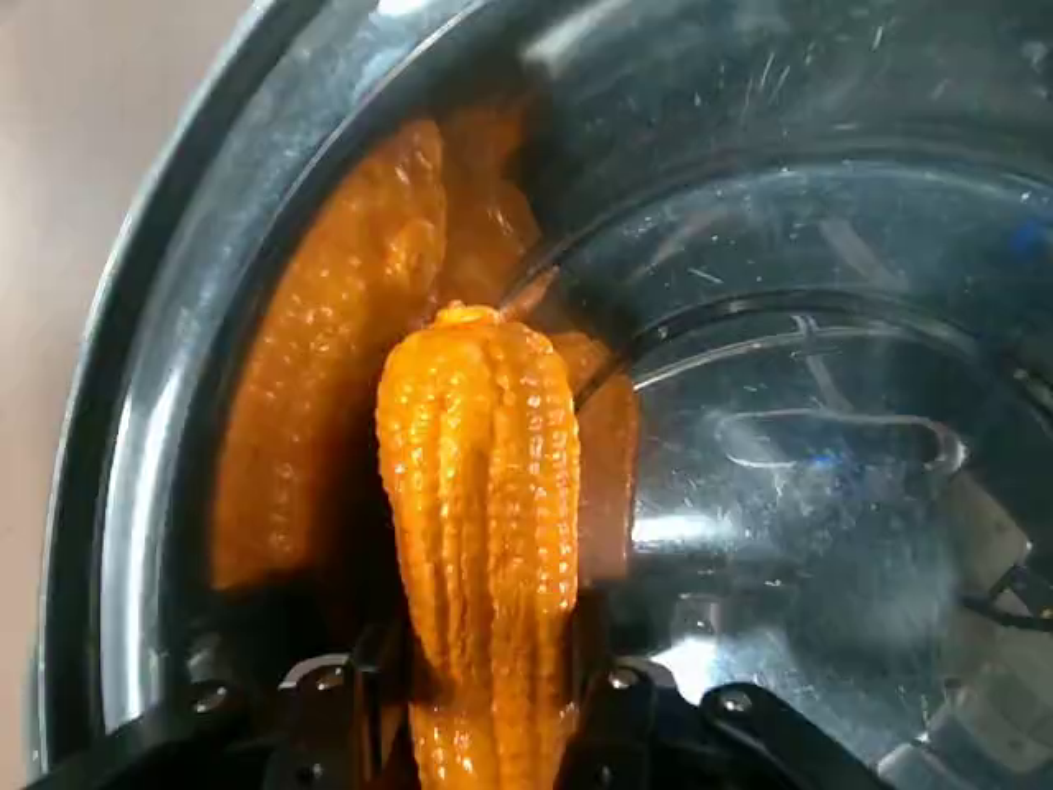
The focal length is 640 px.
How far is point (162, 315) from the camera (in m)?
0.111
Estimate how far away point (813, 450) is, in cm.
16.3
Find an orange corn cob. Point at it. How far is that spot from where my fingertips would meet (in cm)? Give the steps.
Where the fingertips would meet: pixel (493, 621), depth: about 15.6 cm
Orange corn cob: pixel (477, 428), depth: about 12.4 cm
Ahead = object depth - fingertip depth = 12.4 - 15.6 = -3.2 cm
Right of the fingertips: about -0.1 cm
Down from the fingertips: about -4.9 cm
Distance = sqrt(ahead^2 + right^2 + down^2) = sqrt((-3.2)^2 + (-0.1)^2 + (-4.9)^2) = 5.9 cm
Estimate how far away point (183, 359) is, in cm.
11.3
